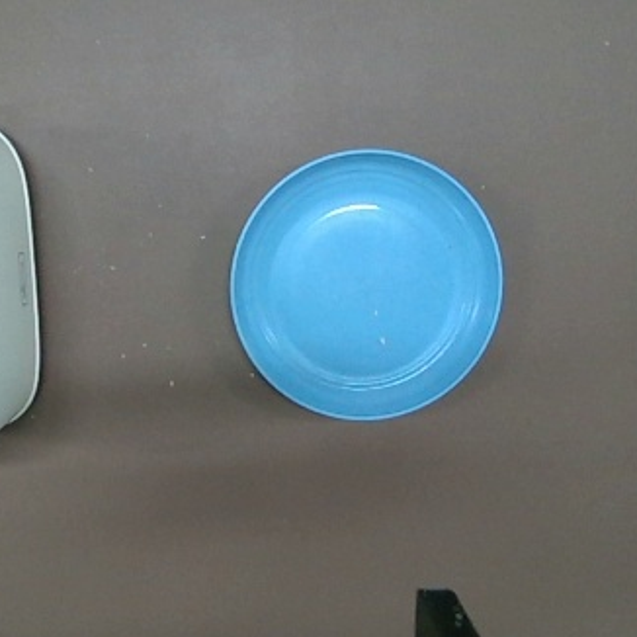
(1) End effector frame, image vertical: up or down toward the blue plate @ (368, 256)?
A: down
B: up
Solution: B: up
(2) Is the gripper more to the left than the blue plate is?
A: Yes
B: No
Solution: A: Yes
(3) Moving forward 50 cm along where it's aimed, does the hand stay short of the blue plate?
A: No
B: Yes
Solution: A: No
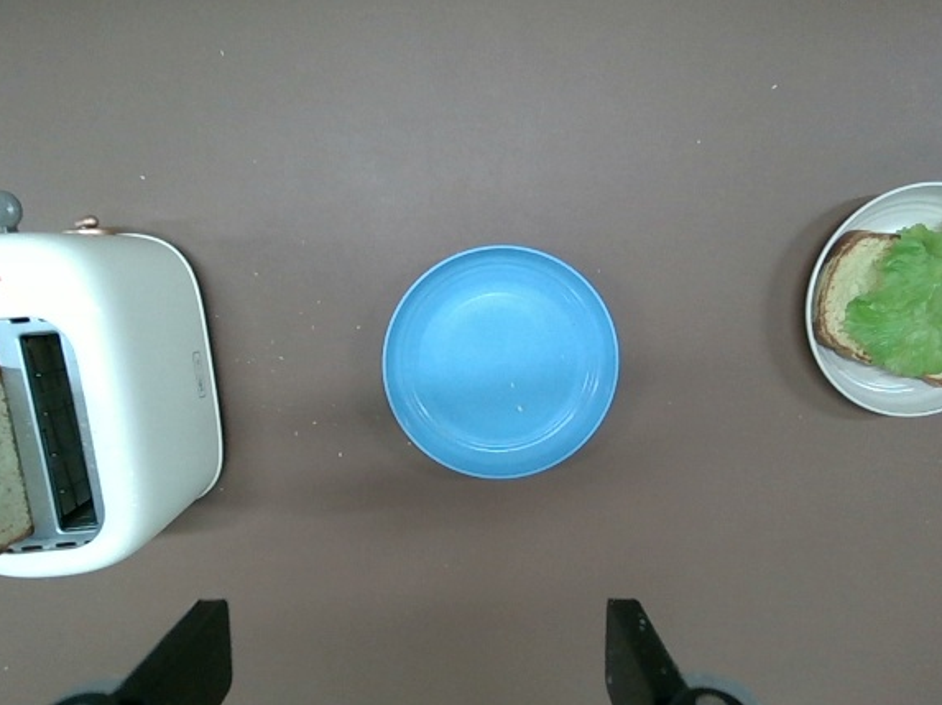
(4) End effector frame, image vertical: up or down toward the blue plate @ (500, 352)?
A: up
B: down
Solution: A: up
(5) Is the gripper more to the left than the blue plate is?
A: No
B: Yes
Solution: B: Yes
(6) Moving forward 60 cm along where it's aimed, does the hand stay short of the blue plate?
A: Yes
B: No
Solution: B: No
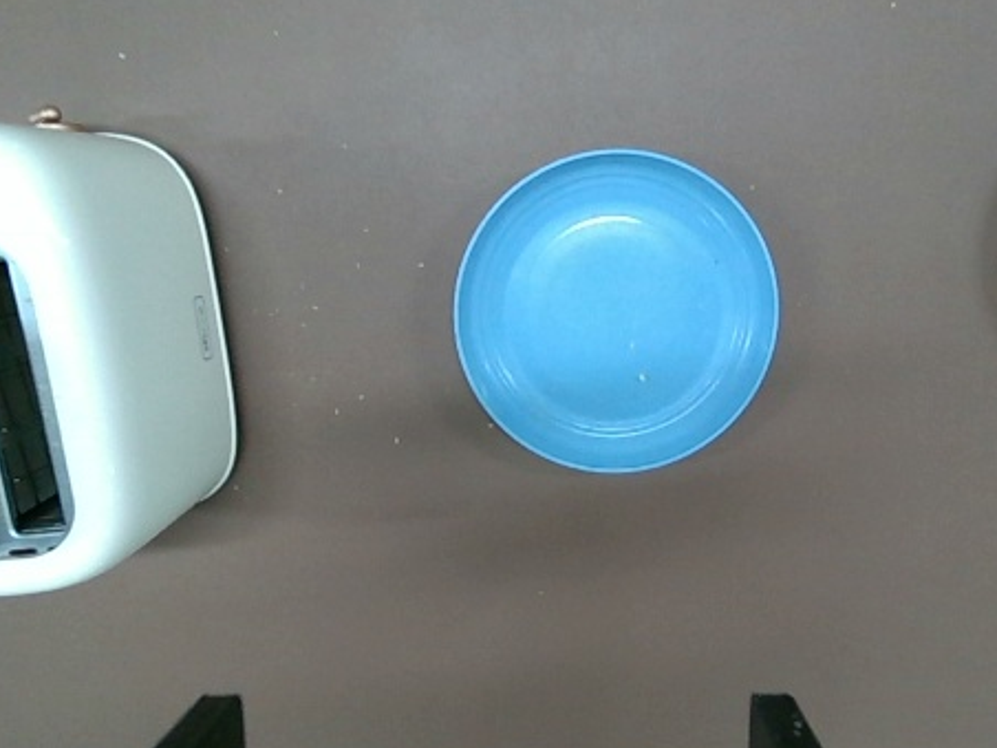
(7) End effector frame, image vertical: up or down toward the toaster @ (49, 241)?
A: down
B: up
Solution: B: up
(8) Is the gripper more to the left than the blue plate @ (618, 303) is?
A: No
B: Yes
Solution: B: Yes
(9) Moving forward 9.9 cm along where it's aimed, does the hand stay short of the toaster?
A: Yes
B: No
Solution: A: Yes
